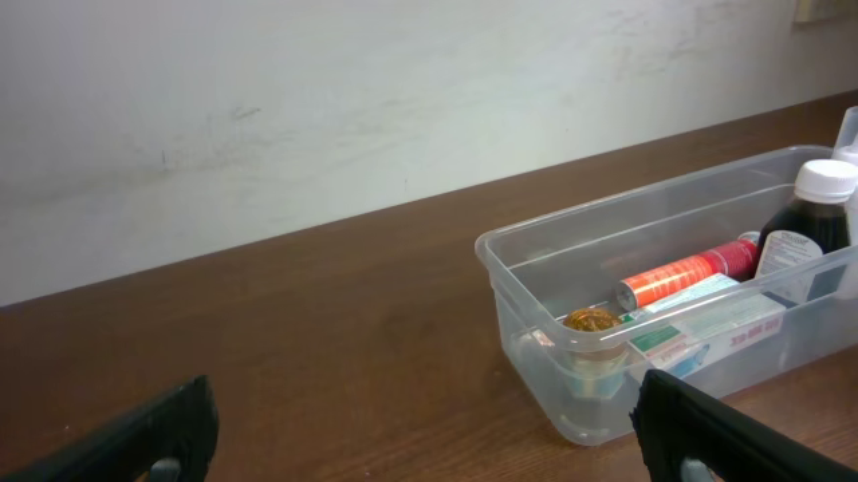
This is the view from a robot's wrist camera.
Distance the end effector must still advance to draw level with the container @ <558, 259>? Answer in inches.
Approximately 9.6 in
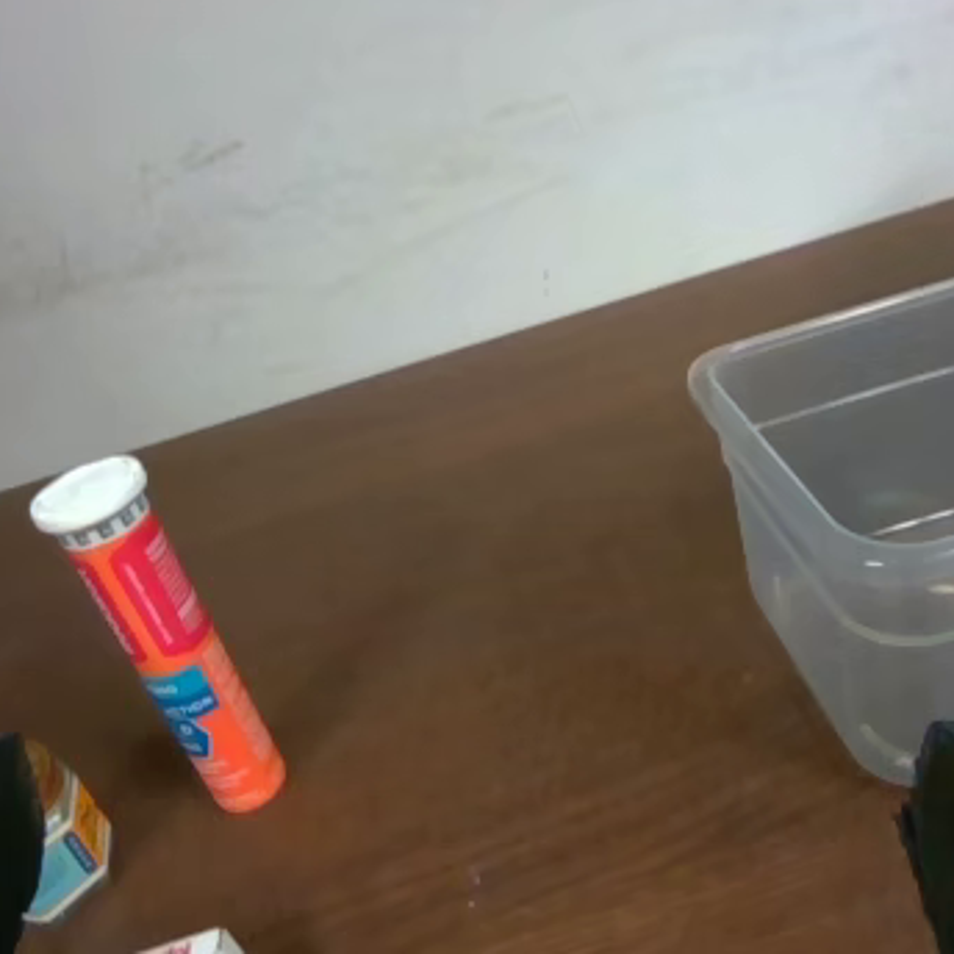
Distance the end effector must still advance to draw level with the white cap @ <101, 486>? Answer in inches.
Approximately 6.4 in
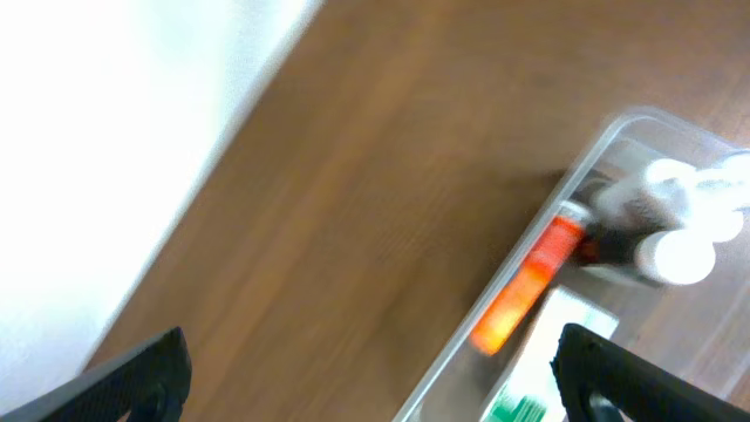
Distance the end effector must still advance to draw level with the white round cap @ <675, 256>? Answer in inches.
Approximately 4.5 in
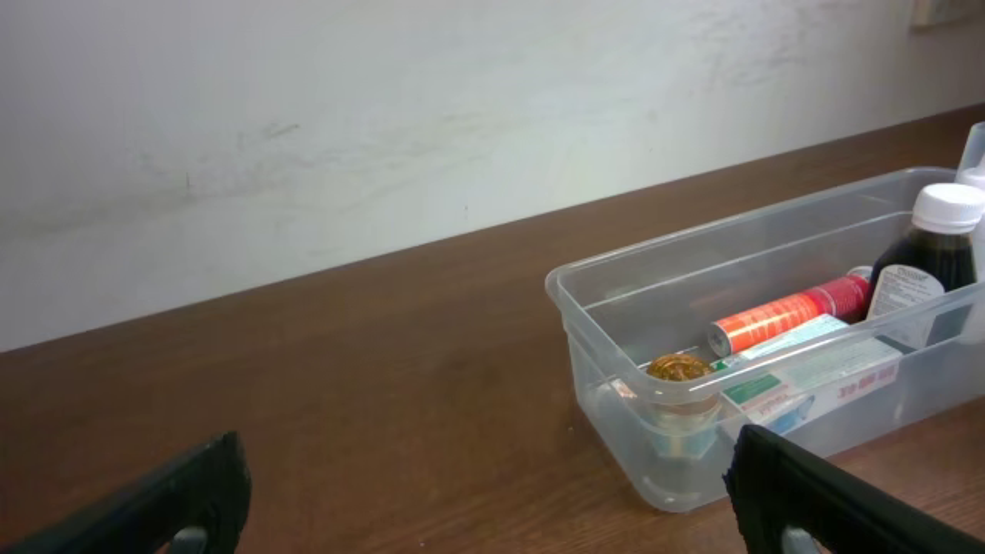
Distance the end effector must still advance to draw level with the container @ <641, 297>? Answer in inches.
Approximately 9.6 in
